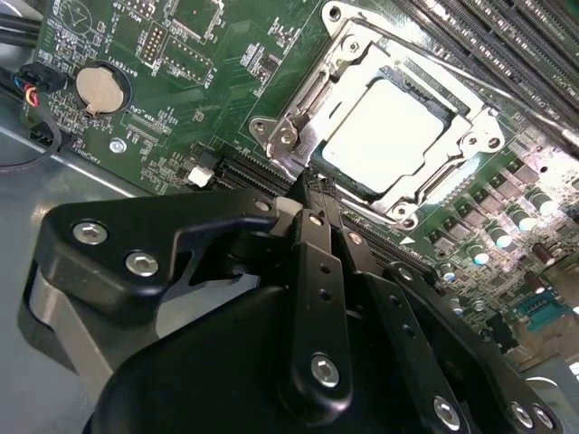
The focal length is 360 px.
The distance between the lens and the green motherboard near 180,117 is 16.4 centimetres.
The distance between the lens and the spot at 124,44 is 14.7 centimetres.
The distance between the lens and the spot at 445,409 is 6.5 centimetres.
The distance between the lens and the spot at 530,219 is 18.0 centimetres.
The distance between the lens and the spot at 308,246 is 9.9 centimetres.
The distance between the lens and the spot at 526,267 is 20.7 centimetres.
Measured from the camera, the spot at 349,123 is 15.5 centimetres away.
